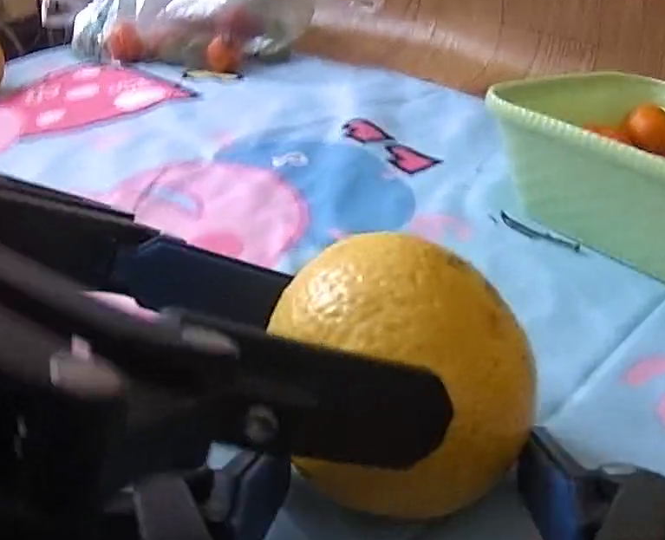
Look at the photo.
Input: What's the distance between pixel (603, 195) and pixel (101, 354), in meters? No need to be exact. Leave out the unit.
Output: 0.22
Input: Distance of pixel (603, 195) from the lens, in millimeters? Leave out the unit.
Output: 243
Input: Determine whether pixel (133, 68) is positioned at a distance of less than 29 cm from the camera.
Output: nope
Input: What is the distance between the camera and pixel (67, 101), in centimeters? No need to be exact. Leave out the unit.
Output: 48
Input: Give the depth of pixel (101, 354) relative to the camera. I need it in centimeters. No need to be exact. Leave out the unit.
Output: 7
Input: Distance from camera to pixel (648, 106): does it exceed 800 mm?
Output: nope
